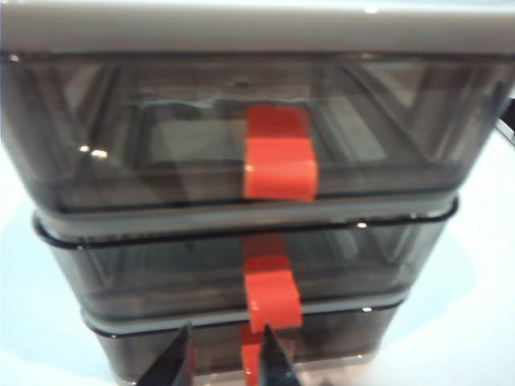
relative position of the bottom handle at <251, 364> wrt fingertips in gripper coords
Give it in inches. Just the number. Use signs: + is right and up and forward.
[0.1, -2.2, 1.3]

